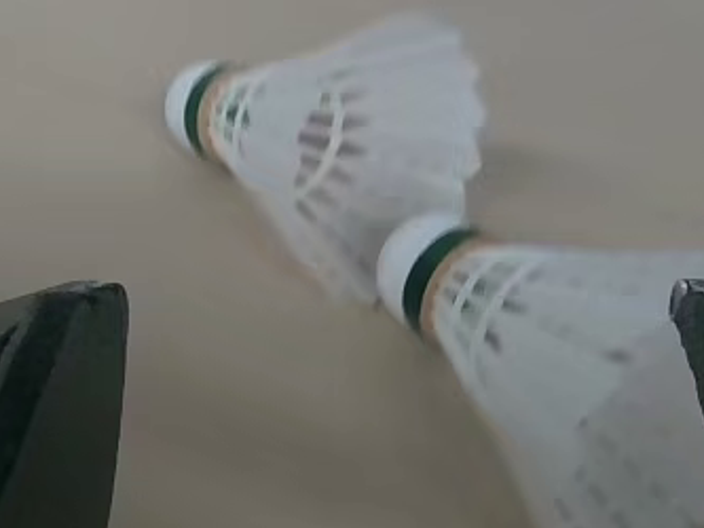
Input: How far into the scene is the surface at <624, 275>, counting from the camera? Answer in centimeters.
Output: 15.6
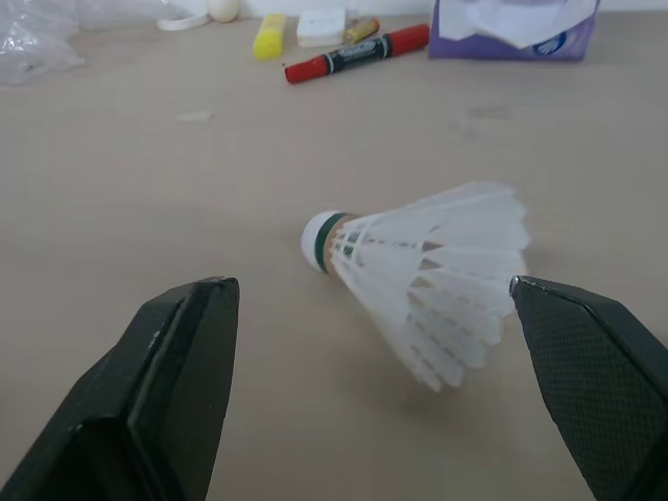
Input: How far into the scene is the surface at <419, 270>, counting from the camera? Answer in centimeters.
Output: 12.6
